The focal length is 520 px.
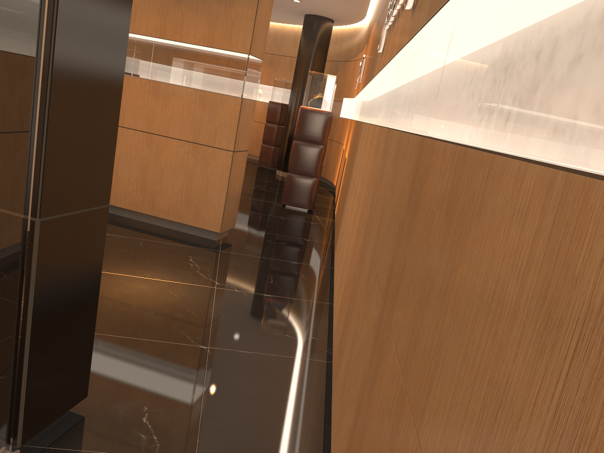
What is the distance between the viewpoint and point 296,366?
3.08m

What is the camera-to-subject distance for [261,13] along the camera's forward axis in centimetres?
491

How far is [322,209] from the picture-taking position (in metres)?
8.29

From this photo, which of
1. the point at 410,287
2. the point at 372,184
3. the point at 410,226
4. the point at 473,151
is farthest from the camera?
the point at 372,184

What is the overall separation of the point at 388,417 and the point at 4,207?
1.27 metres

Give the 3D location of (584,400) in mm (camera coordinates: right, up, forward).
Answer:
(241, -149, 447)

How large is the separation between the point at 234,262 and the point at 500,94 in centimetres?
403

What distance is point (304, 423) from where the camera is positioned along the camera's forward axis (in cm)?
254

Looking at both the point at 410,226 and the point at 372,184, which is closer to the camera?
the point at 410,226

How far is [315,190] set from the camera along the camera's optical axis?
775 cm

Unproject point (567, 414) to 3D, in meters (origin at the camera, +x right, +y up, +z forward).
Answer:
(0.24, -0.17, 0.47)

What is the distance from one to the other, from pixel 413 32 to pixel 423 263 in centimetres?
148

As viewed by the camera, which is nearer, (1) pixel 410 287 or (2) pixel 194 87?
(1) pixel 410 287

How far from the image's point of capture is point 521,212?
669mm

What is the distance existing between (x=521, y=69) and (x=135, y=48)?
16.5ft

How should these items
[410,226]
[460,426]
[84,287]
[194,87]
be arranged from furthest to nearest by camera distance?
[194,87]
[84,287]
[410,226]
[460,426]

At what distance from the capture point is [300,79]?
423 inches

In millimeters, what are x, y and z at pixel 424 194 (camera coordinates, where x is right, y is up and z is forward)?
(309, 81, 1322)

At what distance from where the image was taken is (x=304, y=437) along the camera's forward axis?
95.3 inches

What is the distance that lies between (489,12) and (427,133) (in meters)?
0.45

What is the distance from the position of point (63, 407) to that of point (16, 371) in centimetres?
38

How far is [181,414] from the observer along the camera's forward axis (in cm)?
241

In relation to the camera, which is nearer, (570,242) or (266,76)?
(570,242)
